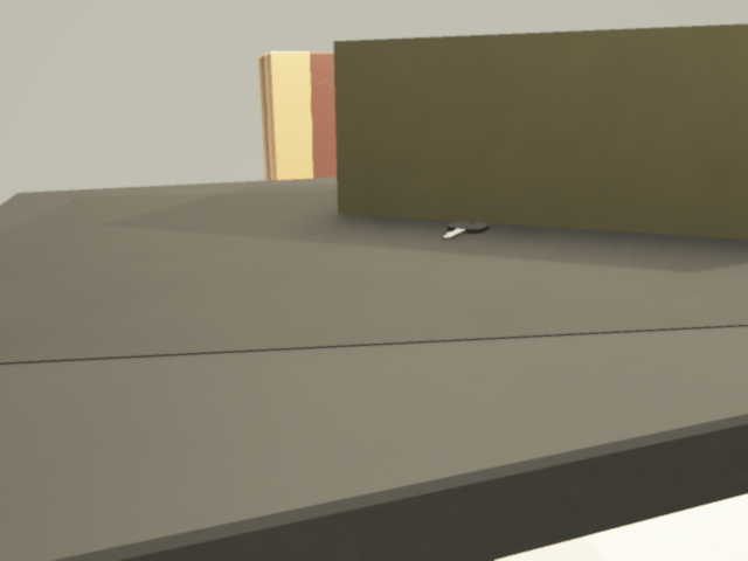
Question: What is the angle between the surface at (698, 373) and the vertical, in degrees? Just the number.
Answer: 90

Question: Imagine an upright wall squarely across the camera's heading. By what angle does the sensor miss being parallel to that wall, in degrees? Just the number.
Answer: 16

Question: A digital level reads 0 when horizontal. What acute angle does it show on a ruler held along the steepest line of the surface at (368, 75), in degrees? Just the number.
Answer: 90

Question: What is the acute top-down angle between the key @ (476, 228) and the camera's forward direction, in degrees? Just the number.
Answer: 30

